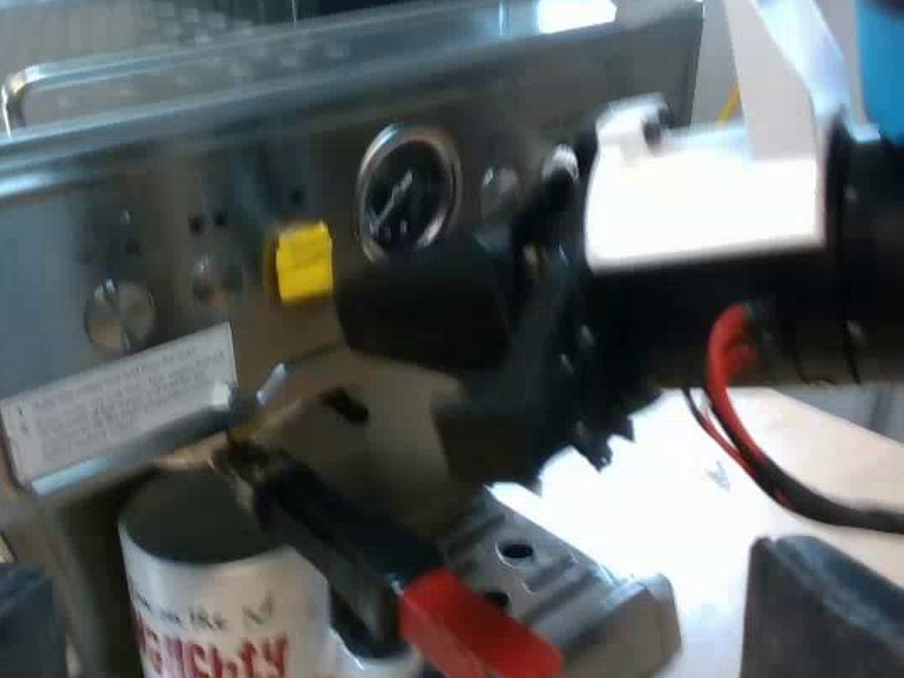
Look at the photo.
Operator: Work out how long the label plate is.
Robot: 6.9 centimetres, roughly.
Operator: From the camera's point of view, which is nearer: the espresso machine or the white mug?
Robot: the espresso machine
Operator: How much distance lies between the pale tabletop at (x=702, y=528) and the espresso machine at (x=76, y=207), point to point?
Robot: Just about 48.9 centimetres.
